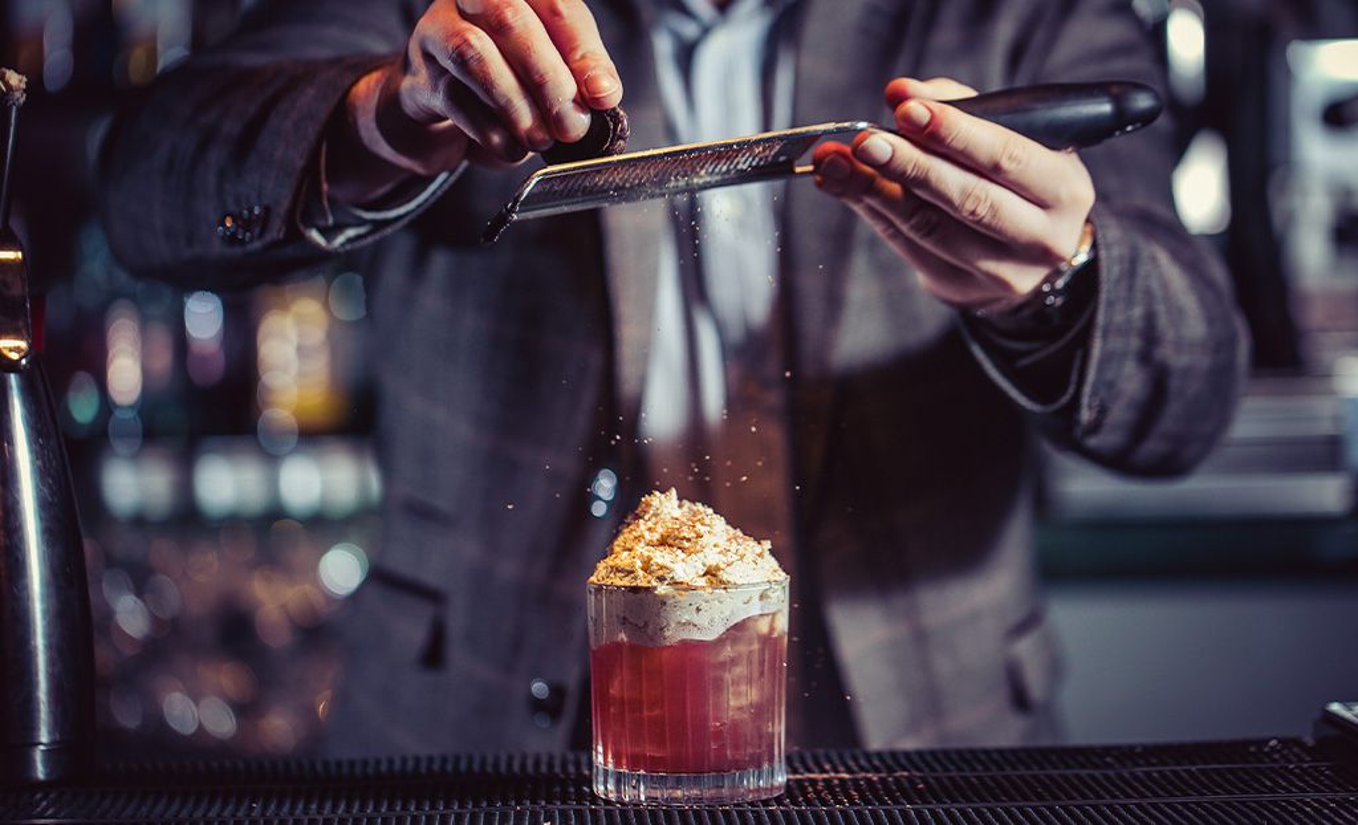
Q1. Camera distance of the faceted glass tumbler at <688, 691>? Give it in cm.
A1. Around 95.1 cm.

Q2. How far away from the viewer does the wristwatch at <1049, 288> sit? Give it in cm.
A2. Around 114.9 cm.

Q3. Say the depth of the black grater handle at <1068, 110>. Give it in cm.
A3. Around 103.5 cm.

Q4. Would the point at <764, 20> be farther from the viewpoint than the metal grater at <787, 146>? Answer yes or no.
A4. Yes.

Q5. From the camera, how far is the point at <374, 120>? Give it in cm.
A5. Around 110.2 cm.

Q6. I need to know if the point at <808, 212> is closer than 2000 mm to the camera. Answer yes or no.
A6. Yes.

